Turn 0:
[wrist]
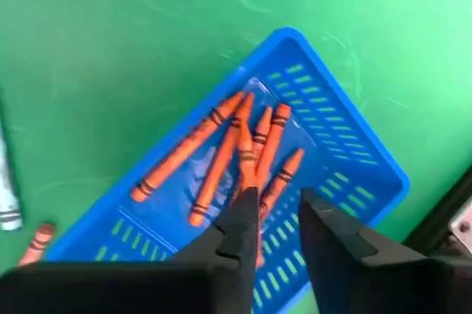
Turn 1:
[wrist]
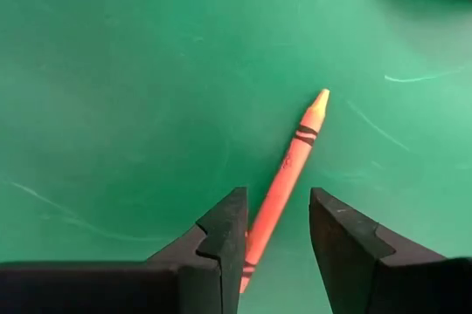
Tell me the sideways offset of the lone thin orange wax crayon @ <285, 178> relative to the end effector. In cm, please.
Centering the tool tip on the lone thin orange wax crayon @ <285, 178> calls for a sideways translation of 0.1 centimetres to the right.

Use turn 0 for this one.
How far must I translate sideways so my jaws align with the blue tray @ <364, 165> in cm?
The lateral offset of the blue tray @ <364, 165> from the gripper fingertips is 5.3 centimetres to the right.

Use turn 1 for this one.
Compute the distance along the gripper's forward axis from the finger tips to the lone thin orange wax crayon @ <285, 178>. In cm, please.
Along the tool axis, the lone thin orange wax crayon @ <285, 178> sits beyond the tool tip by 1.3 centimetres.

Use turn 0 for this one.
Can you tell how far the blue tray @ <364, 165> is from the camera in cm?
Along the camera's viewing axis, the blue tray @ <364, 165> is 17.0 centimetres out.

